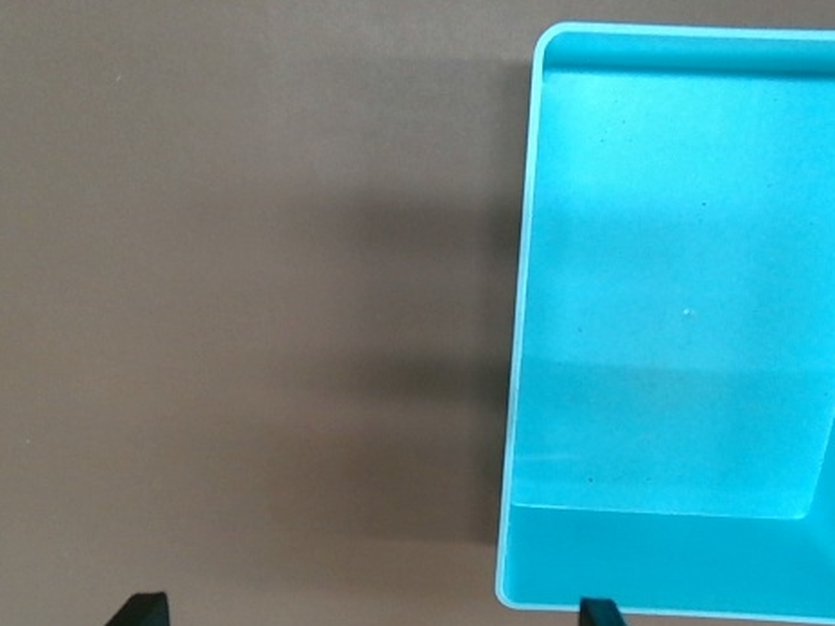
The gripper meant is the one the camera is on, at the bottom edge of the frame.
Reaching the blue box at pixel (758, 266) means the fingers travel 225 millimetres right, 89 millimetres up and 287 millimetres forward.
